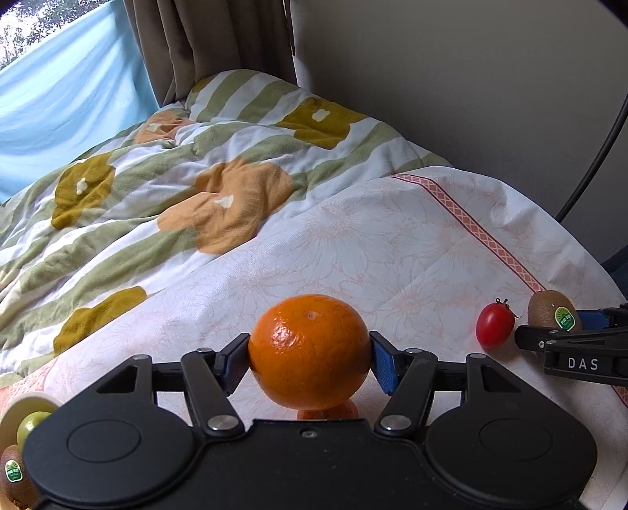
Looking at pixel (148, 209) and pixel (441, 192), the camera sits closer to pixel (441, 192).
The depth of pixel (521, 175) is 58.1 centimeters.
Measured from the camera, pixel (358, 379) is 12.3 centimeters away.
